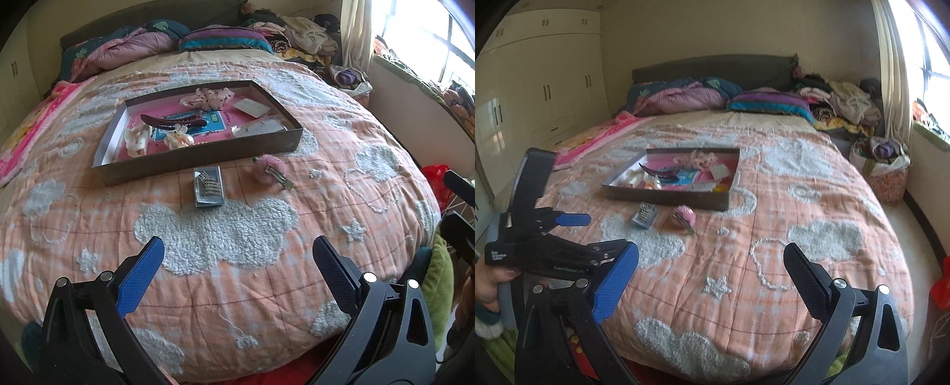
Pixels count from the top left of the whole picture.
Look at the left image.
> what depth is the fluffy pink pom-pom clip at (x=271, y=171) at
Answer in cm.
The depth is 20.7 cm.
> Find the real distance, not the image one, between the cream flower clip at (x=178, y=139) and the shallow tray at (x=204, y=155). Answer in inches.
I'd say 1.9 in.
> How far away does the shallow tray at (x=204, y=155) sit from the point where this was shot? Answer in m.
0.226 m.
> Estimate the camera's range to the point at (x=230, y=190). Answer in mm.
Depth: 220 mm.
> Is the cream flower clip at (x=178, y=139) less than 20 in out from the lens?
yes
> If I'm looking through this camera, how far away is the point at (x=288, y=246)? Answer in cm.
The camera is 18.0 cm from the point at (x=288, y=246).
